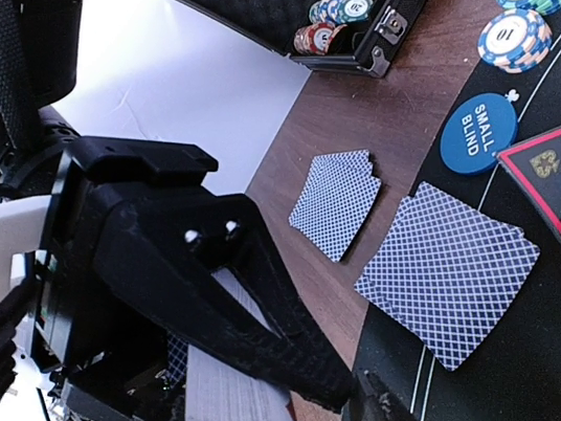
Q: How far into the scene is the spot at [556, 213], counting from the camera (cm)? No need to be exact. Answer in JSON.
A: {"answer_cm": 10}
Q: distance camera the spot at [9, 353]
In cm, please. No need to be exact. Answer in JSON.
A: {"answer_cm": 6}
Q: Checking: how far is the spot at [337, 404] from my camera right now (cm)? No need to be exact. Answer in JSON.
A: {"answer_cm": 9}
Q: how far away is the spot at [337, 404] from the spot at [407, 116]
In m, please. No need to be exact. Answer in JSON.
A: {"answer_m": 0.20}
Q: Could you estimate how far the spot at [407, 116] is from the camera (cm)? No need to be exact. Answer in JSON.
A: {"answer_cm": 23}
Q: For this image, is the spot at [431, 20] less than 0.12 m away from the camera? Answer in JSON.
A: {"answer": false}
